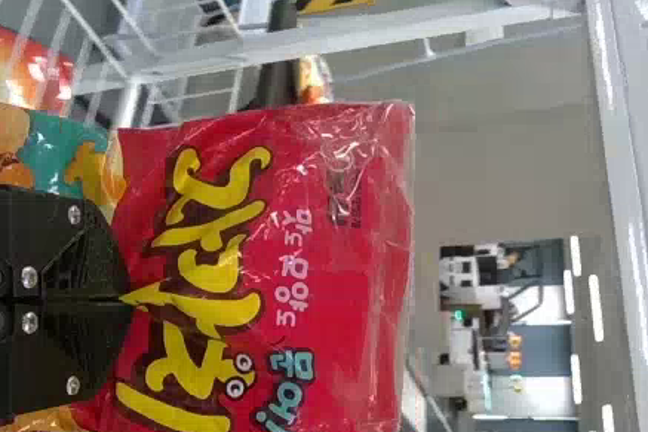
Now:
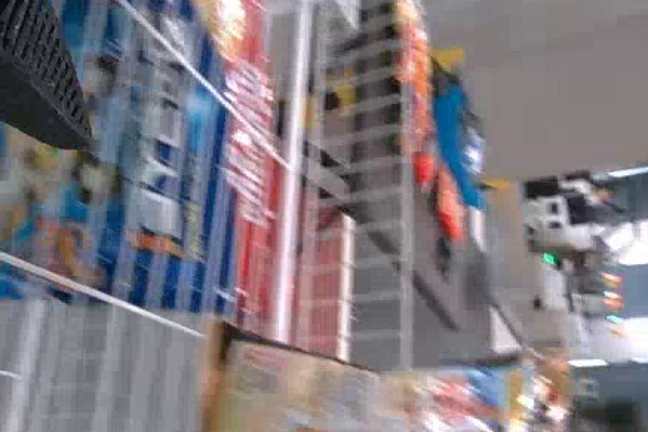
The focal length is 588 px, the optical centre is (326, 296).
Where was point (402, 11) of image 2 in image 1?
[306, 76]
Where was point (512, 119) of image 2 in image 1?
[418, 187]
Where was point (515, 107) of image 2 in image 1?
[421, 176]
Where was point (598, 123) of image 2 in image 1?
[498, 200]
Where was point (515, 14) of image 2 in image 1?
[425, 88]
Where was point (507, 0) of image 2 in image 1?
[419, 74]
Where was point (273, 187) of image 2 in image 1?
hidden
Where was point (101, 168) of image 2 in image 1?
out of view
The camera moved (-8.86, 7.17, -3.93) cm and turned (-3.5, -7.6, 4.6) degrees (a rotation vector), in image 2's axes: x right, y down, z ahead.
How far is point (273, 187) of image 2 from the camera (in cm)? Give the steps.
In image 1: hidden, so can't triangulate
Estimated depth ~ 46.2 cm
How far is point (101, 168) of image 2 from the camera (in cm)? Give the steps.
In image 1: out of view, so can't triangulate
Estimated depth ~ 39.5 cm
